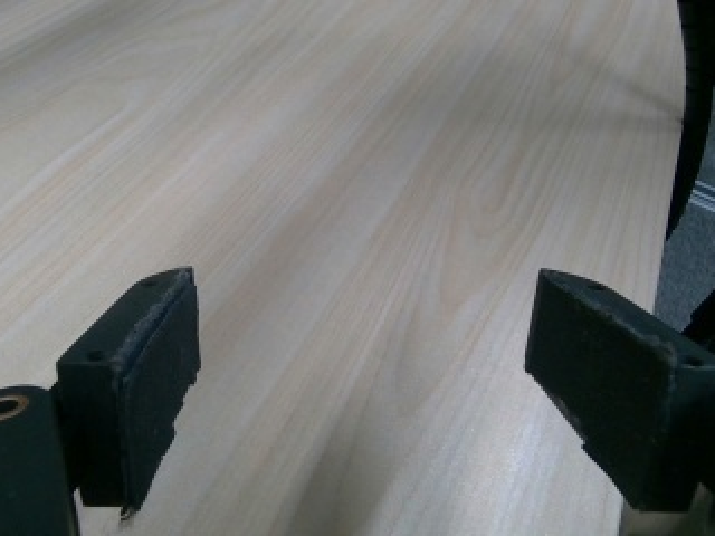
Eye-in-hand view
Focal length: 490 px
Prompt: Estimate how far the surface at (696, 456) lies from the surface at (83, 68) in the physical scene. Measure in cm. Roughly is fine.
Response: Around 26 centimetres.

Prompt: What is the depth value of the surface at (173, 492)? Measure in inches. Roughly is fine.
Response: It's 5 inches away.

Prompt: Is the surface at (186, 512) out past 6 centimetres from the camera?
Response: Yes.

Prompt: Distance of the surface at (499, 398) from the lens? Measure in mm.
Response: 160 millimetres.

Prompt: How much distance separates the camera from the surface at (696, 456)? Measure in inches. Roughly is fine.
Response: 3 inches or so.

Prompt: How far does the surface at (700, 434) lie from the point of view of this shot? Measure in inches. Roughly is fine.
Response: 3 inches.

